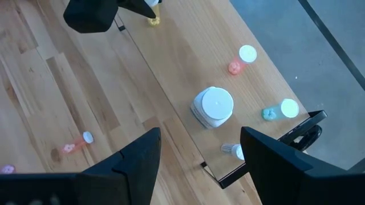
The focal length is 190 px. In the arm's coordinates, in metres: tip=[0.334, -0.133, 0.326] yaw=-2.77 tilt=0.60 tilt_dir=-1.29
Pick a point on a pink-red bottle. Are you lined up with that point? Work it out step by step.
Pink-red bottle: pixel (242, 59)
Going straight down, the gripper lands at: (181, 144)
Error right in the picture ~ 0.078 m
Error up in the picture ~ 0.115 m
Picture right, in the arm's axes = (cos(yaw), sin(yaw)) = (cos(-2.77), sin(-2.77)) = (-0.932, -0.363)
Picture up, in the arm's axes = (-sin(yaw), cos(yaw)) = (0.363, -0.932)
Move = error right * picture right + error up * picture up = 0.078 * (-0.932, -0.363) + 0.115 * (0.363, -0.932) = (-0.031, -0.135) m
Target = tip + move = (0.334, -0.133) + (-0.031, -0.135) = (0.303, -0.268) m
Length of the move = sqrt((-0.031)**2 + (-0.135)**2) = 0.139 m
Lined up (within 0.02 m)? 0.139 >= 0.02, so no
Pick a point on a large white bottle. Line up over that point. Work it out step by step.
Large white bottle: pixel (212, 106)
Going straight down, the gripper lands at: (181, 144)
Error right in the picture ~ 0.026 m
Error up in the picture ~ 0.040 m
Picture right, in the arm's axes = (cos(yaw), sin(yaw)) = (cos(-2.77), sin(-2.77)) = (-0.932, -0.363)
Picture up, in the arm's axes = (-sin(yaw), cos(yaw)) = (0.363, -0.932)
Move = error right * picture right + error up * picture up = 0.026 * (-0.932, -0.363) + 0.040 * (0.363, -0.932) = (-0.010, -0.047) m
Target = tip + move = (0.334, -0.133) + (-0.010, -0.047) = (0.324, -0.180) m
Length of the move = sqrt((-0.010)**2 + (-0.047)**2) = 0.048 m
Lined up to begin with (within 0.02 m)? 0.048 >= 0.02, so no
